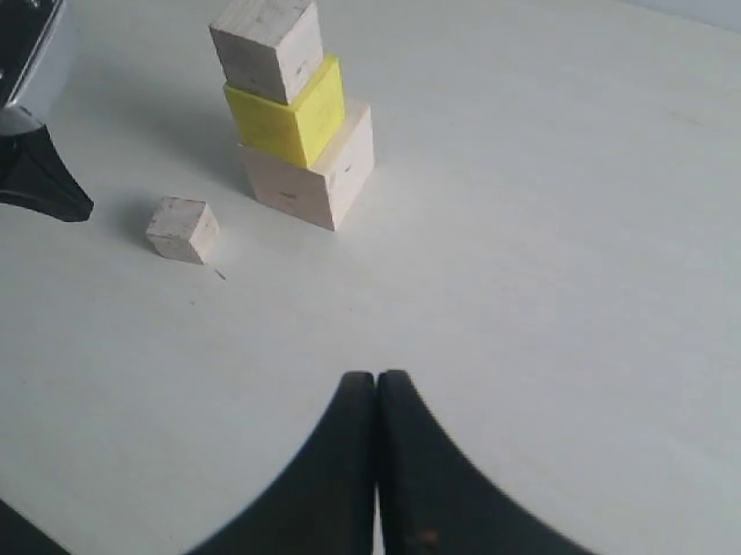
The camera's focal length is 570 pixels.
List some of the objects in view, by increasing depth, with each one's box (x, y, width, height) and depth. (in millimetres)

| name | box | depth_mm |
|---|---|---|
| wooden block | [210, 0, 114, 104] | 344 |
| yellow block | [225, 54, 120, 114] | 398 |
| wooden block | [242, 101, 133, 129] | 456 |
| wooden block | [147, 197, 72, 67] | 463 |

